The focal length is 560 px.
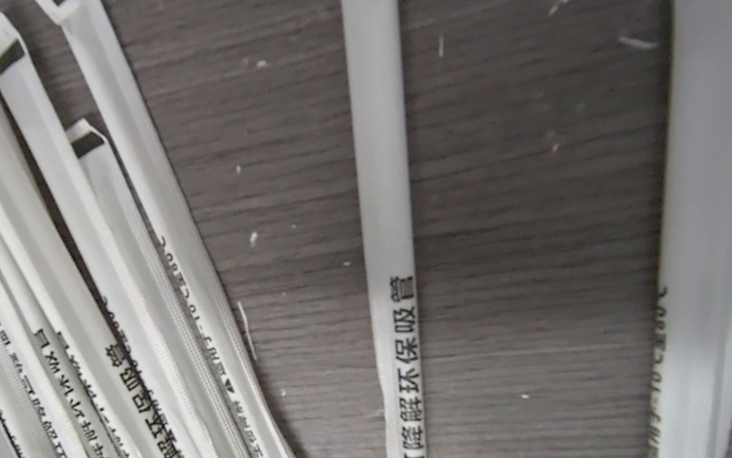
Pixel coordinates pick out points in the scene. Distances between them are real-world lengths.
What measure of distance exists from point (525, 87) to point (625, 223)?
37 mm

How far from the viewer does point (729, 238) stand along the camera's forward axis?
13.8 centimetres

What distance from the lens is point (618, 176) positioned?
0.143 m

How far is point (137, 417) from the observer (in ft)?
0.503

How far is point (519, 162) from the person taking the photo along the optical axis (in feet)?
0.477

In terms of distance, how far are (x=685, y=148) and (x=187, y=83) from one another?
118mm

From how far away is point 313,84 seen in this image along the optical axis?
0.149 meters

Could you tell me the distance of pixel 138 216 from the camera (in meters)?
0.160

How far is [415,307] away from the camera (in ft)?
0.489

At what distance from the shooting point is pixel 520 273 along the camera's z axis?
148 mm

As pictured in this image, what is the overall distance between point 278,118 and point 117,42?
0.163ft

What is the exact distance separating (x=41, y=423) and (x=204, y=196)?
95 mm

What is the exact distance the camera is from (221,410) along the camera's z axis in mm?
164

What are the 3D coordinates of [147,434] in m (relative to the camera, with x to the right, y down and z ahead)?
(-0.066, 0.057, 0.154)

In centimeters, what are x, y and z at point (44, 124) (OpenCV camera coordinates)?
(-9.3, -2.8, 15.5)

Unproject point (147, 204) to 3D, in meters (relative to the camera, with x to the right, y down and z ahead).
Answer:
(-0.062, -0.006, 0.153)

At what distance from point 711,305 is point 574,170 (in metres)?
0.041

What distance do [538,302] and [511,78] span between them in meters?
0.050
